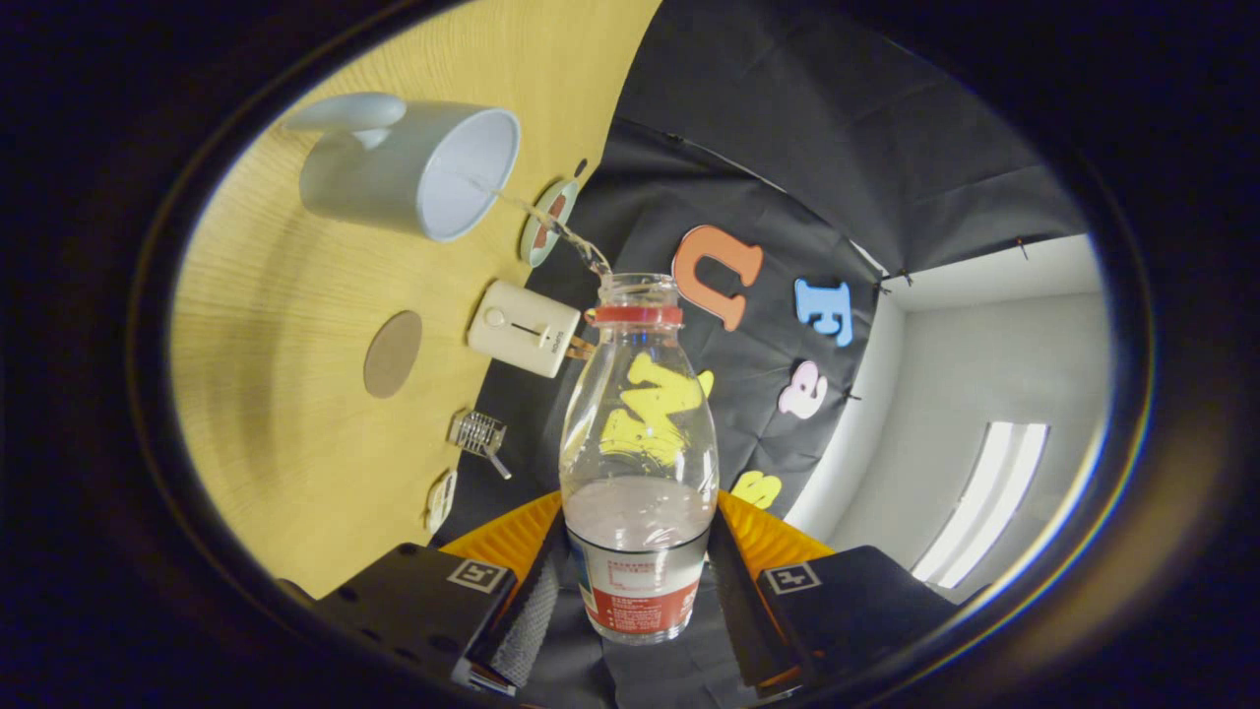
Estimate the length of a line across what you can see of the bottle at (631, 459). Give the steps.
True span ≈ 5.4 cm
Edge pixels: (560, 459), (717, 459)
Span in the image = 717 − 560 = 157 px
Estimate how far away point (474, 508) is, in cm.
79.9
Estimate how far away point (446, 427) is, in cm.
51.6
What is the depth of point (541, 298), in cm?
47.5
